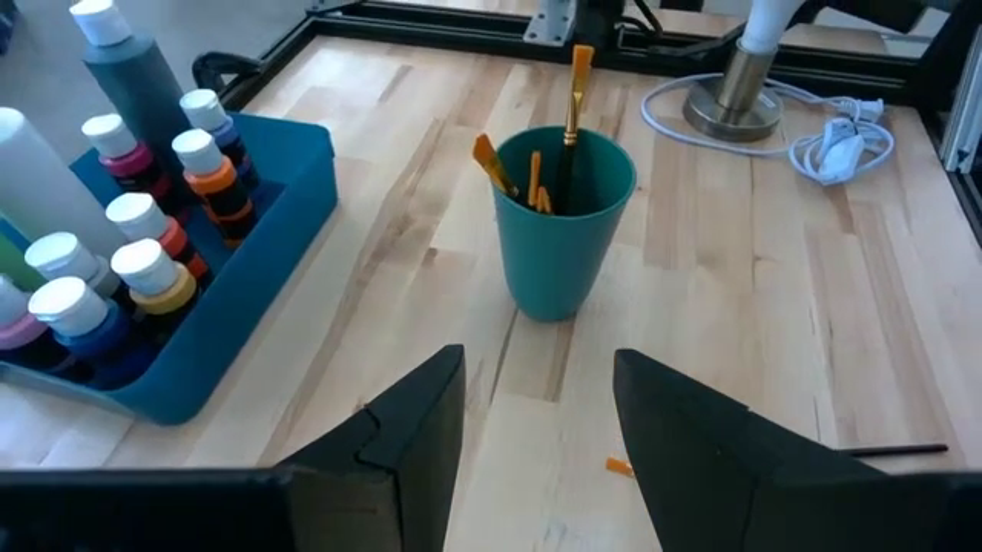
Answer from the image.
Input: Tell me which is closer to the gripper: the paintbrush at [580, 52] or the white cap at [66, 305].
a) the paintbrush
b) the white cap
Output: a
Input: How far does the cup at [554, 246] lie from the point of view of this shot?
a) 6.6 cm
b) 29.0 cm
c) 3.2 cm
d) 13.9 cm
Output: b
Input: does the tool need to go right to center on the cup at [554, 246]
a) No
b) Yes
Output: b
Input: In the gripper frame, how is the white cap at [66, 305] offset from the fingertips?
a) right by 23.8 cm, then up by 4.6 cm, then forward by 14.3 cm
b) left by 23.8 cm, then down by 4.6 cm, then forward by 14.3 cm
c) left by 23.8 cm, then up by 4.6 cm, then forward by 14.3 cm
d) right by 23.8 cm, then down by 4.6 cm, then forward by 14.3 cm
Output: b
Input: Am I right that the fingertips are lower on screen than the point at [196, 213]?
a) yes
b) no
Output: a
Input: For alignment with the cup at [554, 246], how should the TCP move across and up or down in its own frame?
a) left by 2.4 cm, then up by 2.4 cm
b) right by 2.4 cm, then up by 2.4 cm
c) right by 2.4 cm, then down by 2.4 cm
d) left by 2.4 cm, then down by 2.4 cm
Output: c
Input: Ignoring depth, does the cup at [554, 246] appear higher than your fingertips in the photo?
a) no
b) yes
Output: b
